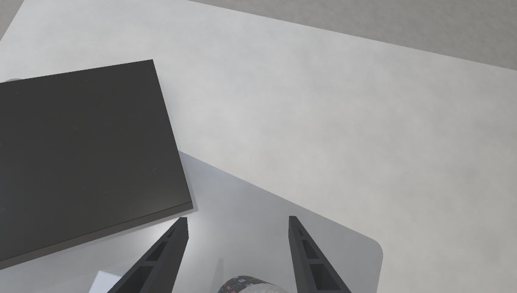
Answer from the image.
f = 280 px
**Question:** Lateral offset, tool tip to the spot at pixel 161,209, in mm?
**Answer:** 87 mm left

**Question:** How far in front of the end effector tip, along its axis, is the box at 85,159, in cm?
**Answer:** ~13.5 cm

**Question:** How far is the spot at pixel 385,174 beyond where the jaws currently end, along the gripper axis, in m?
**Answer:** ~0.228 m

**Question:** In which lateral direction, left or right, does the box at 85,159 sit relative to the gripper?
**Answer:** left

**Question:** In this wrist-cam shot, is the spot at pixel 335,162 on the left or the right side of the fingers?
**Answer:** right

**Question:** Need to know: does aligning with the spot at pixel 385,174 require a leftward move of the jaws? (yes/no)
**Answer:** no

